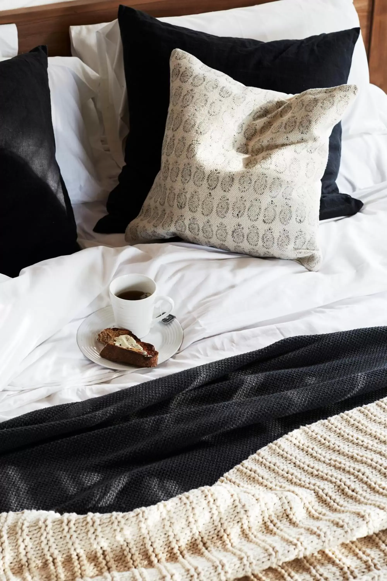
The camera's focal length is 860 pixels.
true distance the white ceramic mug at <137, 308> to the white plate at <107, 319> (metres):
0.11
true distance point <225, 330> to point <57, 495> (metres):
0.48
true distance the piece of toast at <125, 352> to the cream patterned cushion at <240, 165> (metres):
0.49
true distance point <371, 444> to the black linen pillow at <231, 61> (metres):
1.01
